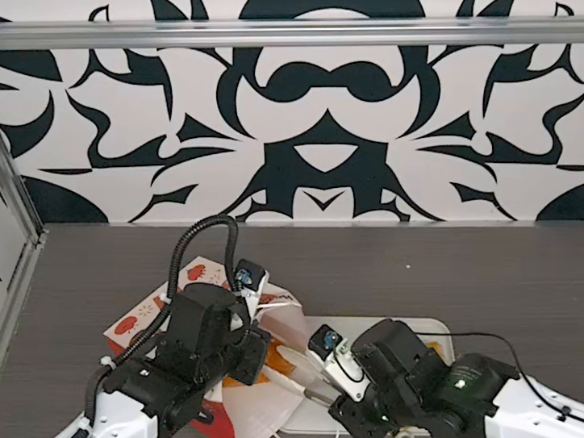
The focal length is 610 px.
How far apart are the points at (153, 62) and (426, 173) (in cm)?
54.0
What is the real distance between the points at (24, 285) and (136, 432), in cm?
75.4
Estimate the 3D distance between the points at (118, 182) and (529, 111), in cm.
77.4
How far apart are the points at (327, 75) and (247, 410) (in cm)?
56.4
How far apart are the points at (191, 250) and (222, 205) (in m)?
0.663
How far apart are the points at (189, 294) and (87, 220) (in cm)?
74.0
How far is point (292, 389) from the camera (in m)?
0.839
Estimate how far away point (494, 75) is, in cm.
103.1
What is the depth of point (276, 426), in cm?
91.0
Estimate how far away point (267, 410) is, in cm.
92.5
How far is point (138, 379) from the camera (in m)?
0.591
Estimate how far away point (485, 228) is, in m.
1.263
